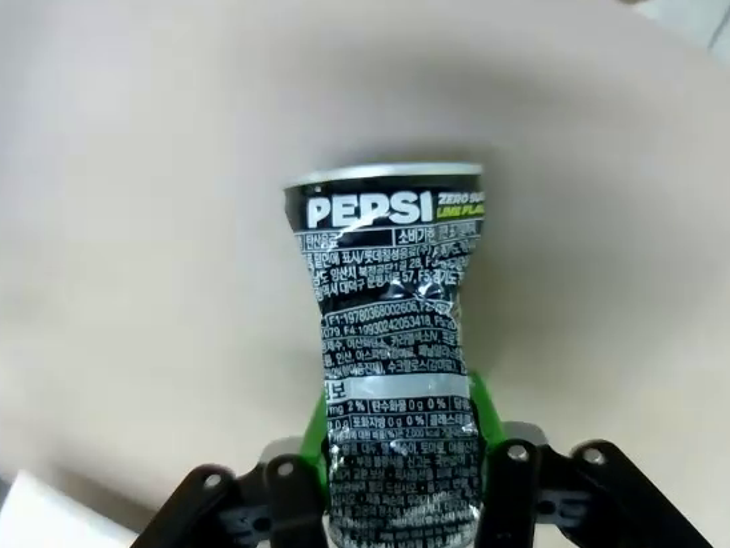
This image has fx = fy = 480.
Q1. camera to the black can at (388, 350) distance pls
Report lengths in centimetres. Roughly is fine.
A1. 12

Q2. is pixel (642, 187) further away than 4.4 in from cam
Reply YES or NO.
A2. YES

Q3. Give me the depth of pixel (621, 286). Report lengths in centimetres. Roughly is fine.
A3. 16

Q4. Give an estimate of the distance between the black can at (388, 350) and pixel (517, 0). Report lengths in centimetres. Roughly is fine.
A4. 12

